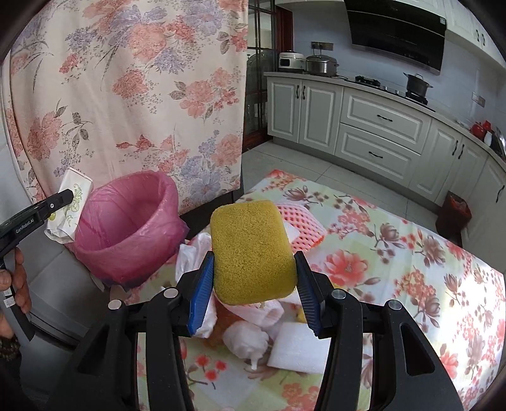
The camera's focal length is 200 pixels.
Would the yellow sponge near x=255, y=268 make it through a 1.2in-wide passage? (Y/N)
N.
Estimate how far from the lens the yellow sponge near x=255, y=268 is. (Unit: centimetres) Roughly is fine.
The depth is 11cm.
